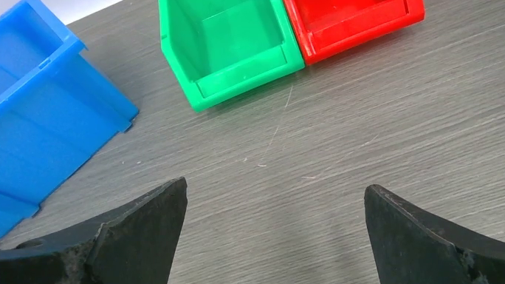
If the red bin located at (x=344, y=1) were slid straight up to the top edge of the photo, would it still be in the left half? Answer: No.
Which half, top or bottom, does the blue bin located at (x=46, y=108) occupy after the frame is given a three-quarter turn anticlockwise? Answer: Top.
